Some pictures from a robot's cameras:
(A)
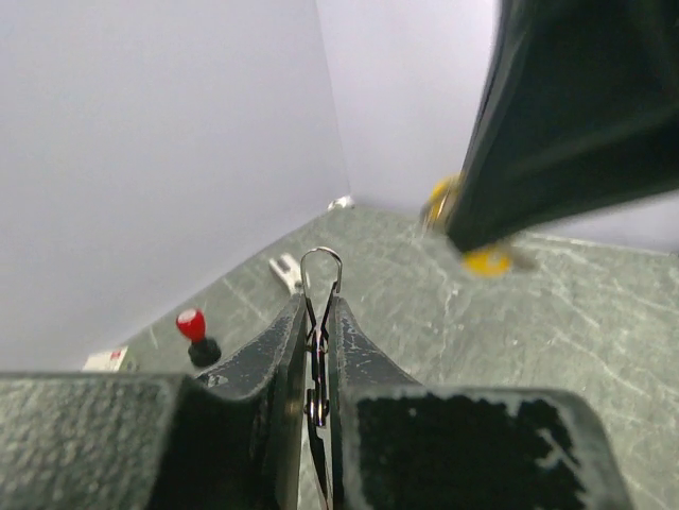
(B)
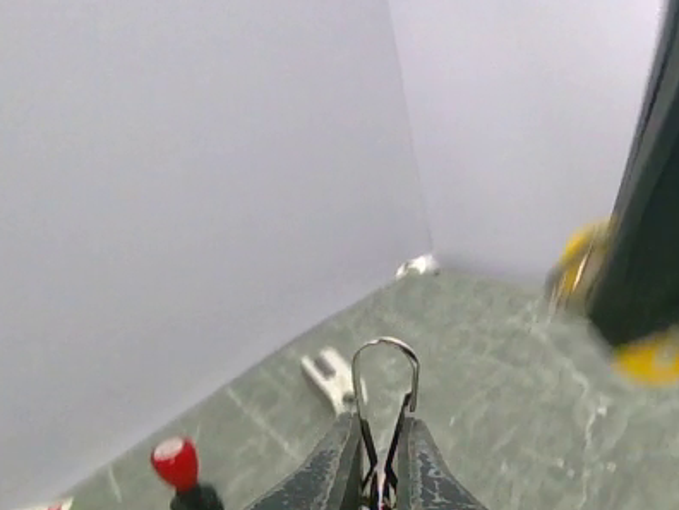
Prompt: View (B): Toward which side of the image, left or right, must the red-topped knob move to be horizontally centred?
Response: right

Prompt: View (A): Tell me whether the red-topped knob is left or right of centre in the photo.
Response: left

